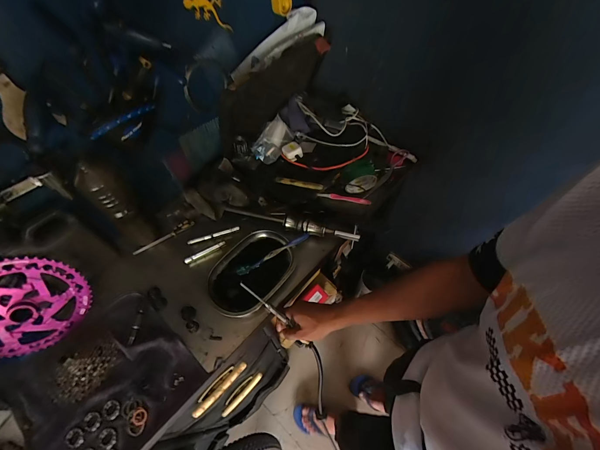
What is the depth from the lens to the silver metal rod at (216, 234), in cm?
70.6
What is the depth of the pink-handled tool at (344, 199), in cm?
75.8
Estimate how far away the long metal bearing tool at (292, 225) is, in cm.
68.8
